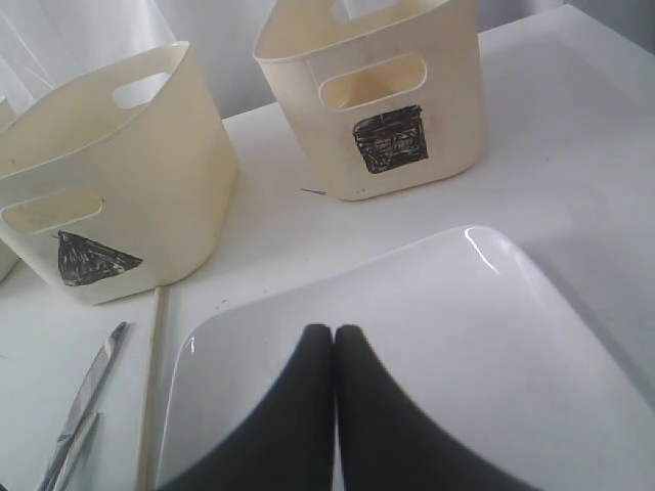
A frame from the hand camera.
How far does point (254, 180) sit from the large white squarish plate @ (461, 339), in inches? Reply in plain English.
roughly 12.7 inches
Give the 3D distance separating point (529, 250) and point (448, 454). Measure in inches. Reply in plain English.
12.1 inches or so.
Which is nearer in depth, point (247, 76) or the large white squarish plate @ (461, 339)? Reply in plain English.
Going with the large white squarish plate @ (461, 339).
depth of point (333, 145)
Measure in inches. Reply in plain English.
It's about 16.0 inches away.
What is the distance between the camera and point (448, 454), in inches? Reply in plain English.
Point (448, 454) sits about 2.6 inches away.
Work out which of point (254, 180) and point (398, 366) is closer to the camera. Reply in plain English.
Point (398, 366) is nearer the lens.
